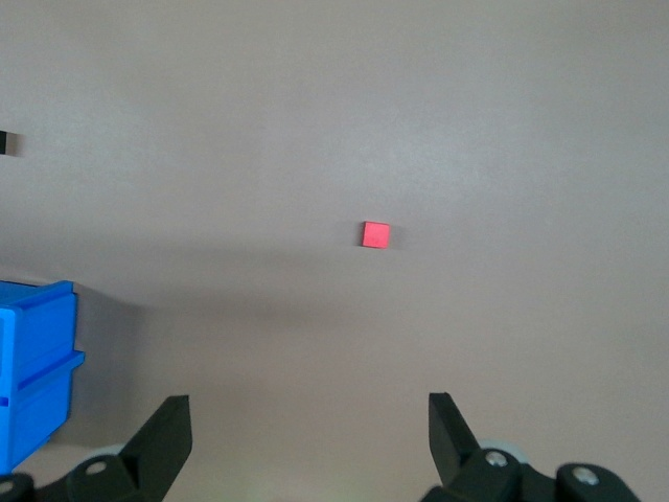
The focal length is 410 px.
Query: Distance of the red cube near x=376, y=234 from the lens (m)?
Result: About 0.605 m.
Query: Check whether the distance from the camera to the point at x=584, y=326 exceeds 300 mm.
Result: Yes.
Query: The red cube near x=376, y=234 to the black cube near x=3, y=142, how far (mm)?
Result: About 595 mm.
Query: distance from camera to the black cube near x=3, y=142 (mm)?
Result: About 623 mm.
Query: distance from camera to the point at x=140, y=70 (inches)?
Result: About 23.9 in.
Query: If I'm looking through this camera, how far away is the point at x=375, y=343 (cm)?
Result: About 65.2 cm.
